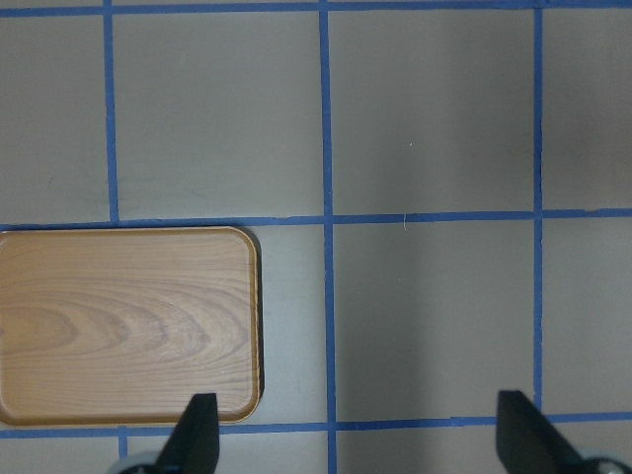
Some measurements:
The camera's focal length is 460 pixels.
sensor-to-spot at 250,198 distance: 52 cm
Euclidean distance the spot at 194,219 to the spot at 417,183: 26 cm
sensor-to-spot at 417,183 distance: 53 cm
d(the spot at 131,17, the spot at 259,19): 14 cm
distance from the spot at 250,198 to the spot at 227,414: 25 cm
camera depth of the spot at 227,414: 53 cm
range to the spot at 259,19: 52 cm
